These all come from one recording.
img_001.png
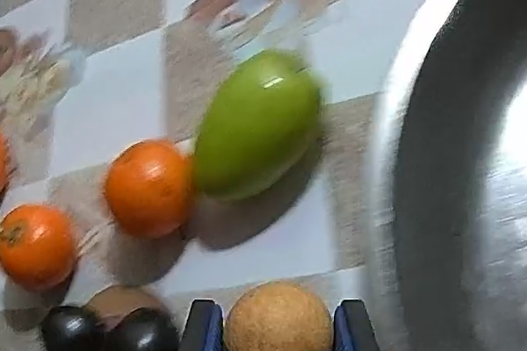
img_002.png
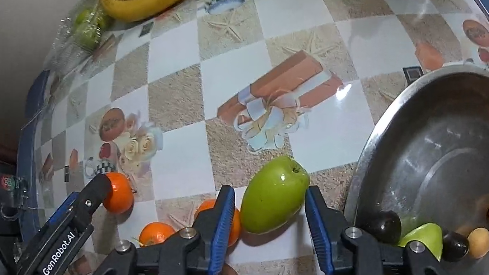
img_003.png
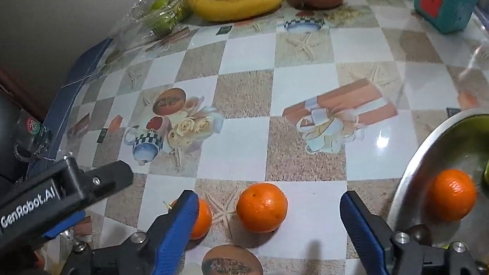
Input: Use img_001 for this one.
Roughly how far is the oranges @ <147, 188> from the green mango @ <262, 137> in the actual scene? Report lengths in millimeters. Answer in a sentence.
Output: A string stretched from the oranges @ <147, 188> to the green mango @ <262, 137> would measure 45 millimeters.
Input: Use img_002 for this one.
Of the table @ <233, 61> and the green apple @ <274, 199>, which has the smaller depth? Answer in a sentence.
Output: When the table @ <233, 61> and the green apple @ <274, 199> are compared by distance to the camera, the closer is the green apple.
